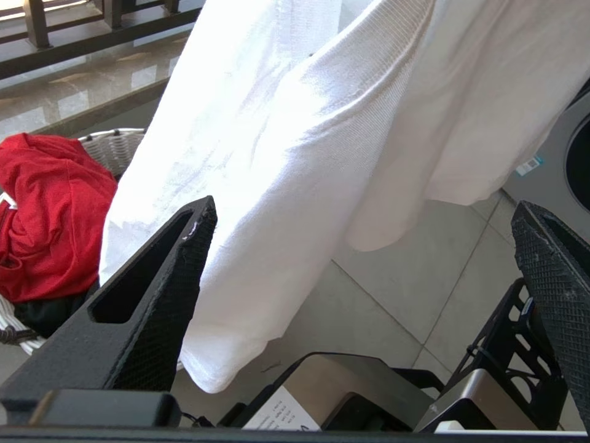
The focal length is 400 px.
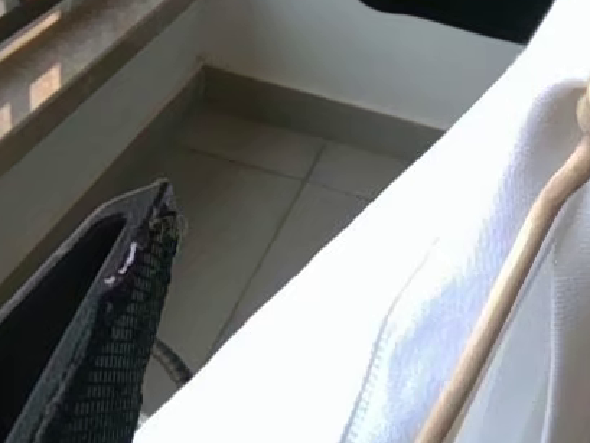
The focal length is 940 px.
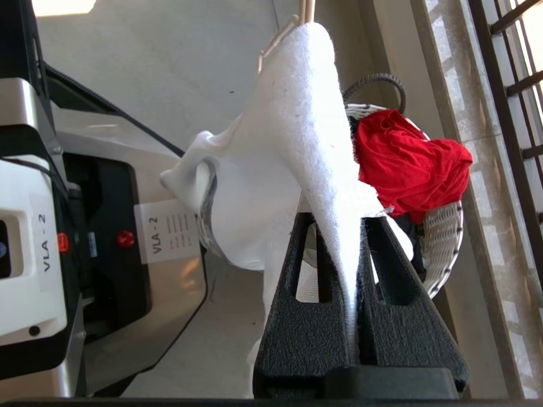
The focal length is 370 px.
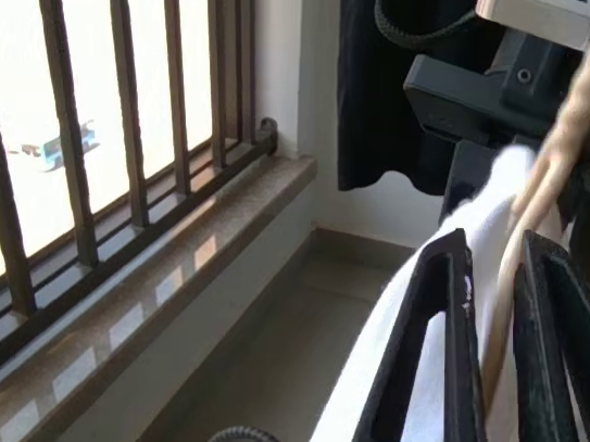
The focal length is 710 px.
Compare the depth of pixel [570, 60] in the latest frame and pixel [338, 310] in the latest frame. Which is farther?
pixel [338, 310] in the latest frame
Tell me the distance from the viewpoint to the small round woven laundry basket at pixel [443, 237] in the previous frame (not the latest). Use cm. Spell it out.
sixty-six centimetres
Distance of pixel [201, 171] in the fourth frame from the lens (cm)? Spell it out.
one hundred thirty-seven centimetres
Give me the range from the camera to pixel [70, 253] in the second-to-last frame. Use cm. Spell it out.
forty-five centimetres
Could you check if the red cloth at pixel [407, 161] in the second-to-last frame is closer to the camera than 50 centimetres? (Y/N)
N
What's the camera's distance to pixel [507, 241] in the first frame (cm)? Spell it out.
one hundred thirty-eight centimetres
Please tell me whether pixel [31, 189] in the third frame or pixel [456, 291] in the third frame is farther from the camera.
pixel [456, 291] in the third frame
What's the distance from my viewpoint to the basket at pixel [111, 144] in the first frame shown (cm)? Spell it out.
sixty-four centimetres
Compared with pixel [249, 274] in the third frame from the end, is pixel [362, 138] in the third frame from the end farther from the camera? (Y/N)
Y
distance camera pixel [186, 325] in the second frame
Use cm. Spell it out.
one hundred twenty-six centimetres
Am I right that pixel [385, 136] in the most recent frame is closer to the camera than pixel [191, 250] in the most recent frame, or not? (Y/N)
Y
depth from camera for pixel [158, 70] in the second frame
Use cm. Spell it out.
one hundred forty-six centimetres
